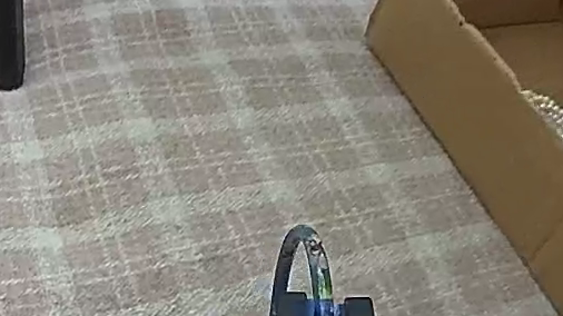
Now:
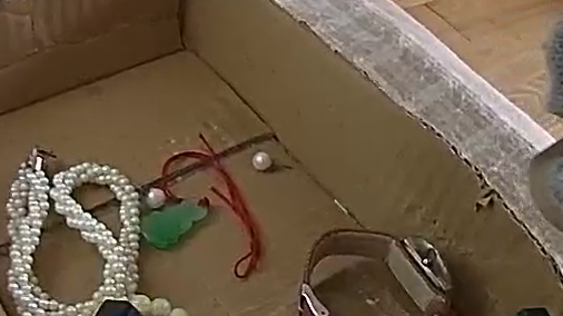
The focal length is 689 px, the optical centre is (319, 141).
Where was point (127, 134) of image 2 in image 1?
[542, 76]
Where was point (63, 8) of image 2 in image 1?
out of view
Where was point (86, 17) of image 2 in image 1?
out of view
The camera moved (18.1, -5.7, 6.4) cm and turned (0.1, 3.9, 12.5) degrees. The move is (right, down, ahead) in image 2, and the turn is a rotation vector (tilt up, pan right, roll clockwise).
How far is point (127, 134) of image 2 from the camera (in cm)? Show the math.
Same point in image 1: (542, 76)
Lens distortion: too large to triangulate
Depth by eye ≈ 32.1 cm
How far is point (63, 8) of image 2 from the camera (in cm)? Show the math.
Same point in image 1: out of view, so can't triangulate
Depth by eye ≈ 31.4 cm
